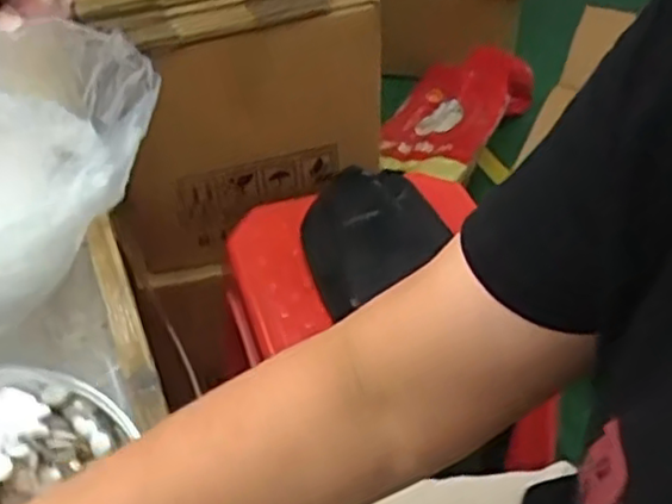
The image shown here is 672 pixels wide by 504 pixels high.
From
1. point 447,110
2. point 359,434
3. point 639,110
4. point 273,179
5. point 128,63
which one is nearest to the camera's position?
point 639,110

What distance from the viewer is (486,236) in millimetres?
337

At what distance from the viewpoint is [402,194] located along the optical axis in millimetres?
818

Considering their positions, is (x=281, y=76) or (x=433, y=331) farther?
(x=281, y=76)

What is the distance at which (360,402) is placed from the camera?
359mm

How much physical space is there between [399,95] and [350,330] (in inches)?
58.31

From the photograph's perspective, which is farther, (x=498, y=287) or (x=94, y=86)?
(x=94, y=86)

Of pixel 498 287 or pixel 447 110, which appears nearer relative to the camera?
pixel 498 287

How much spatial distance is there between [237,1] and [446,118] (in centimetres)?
89.7

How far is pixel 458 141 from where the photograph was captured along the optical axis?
1.61 metres

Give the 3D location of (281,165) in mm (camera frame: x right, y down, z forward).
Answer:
(-66, -105, 983)

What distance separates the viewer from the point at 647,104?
0.26 metres

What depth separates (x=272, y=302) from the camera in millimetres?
828

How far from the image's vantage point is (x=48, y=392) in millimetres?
502

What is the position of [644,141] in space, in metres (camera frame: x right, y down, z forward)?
(0.098, -0.035, 0.259)

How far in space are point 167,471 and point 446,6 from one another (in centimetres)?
158.0

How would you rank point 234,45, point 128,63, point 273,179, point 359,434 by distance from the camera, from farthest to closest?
point 273,179
point 234,45
point 128,63
point 359,434

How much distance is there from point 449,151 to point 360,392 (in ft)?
4.11

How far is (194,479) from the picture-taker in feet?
1.12

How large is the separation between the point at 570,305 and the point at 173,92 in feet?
2.00

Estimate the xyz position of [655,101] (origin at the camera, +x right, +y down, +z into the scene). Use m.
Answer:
(0.100, -0.047, 0.256)

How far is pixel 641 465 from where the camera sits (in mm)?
274

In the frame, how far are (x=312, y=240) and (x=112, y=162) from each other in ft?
1.03
